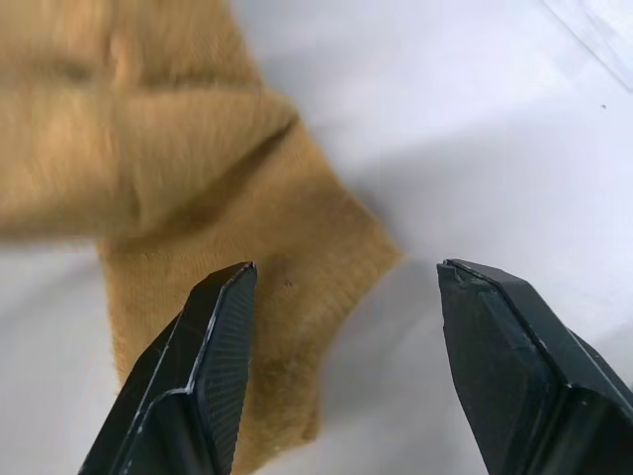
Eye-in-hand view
farther from camera (pixel x=33, y=302 vs pixel x=284, y=450) - Pixel x=33, y=302.
depth at pixel x=318, y=414 - 98 millimeters.
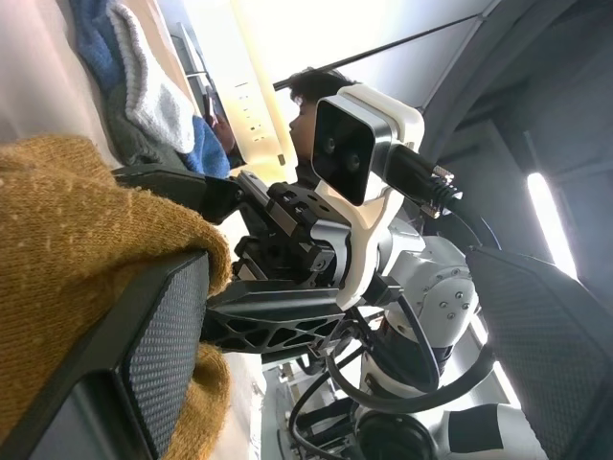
farther from camera (pixel x=216, y=338 vs pixel x=437, y=318) - Pixel x=437, y=318.
depth at pixel x=338, y=236 - 169 millimeters.
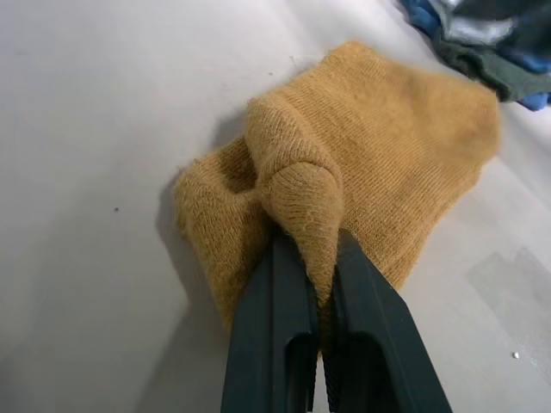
farther from camera (pixel x=535, y=371 vs pixel x=217, y=281) - Pixel x=535, y=371.
depth at pixel x=450, y=117 - 159 millimeters.
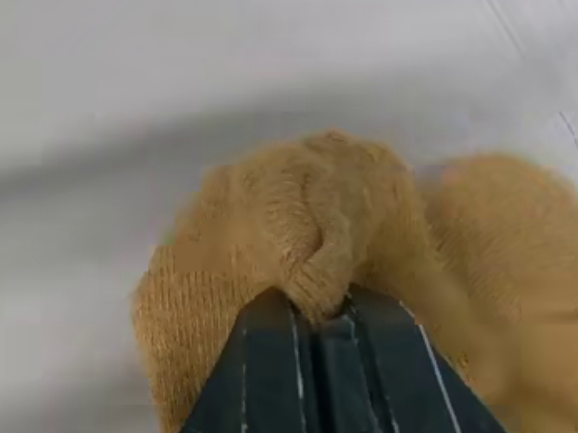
farther from camera (pixel x=382, y=300 vs pixel x=490, y=217) - Pixel x=490, y=217.
depth at pixel x=210, y=110 - 152 millimeters.
